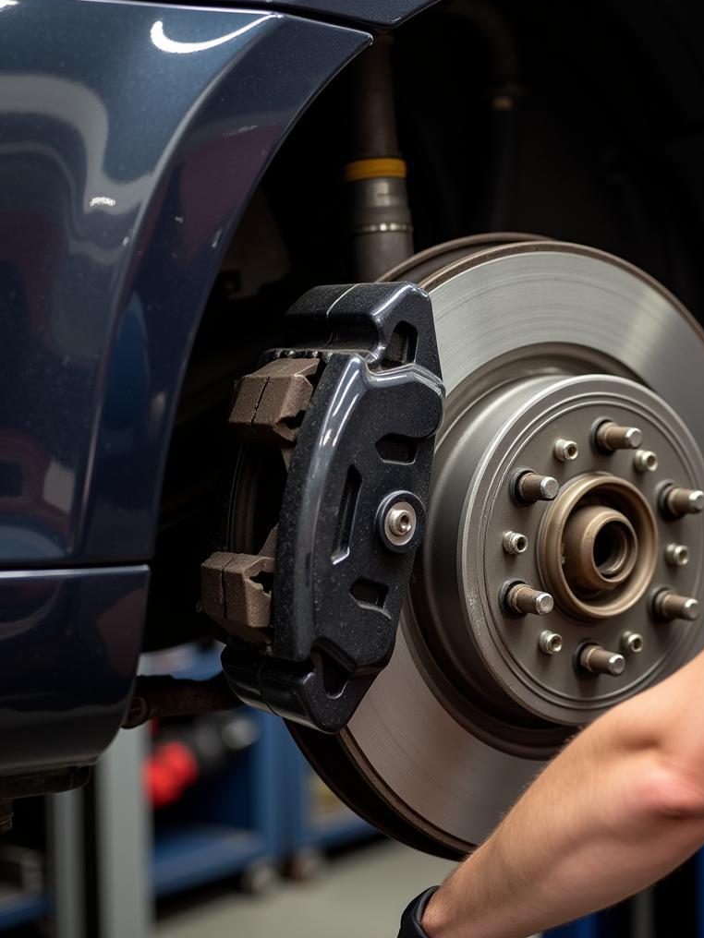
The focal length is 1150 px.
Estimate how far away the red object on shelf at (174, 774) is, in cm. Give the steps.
Edges: (166, 741), (166, 807)
Physical span ≈ 14.9 cm
Span in the image = 807 - 741 = 66 px
Distance = focal length * physical span / span in the image = 1150 * 14.9 / 66 = 259.6 cm
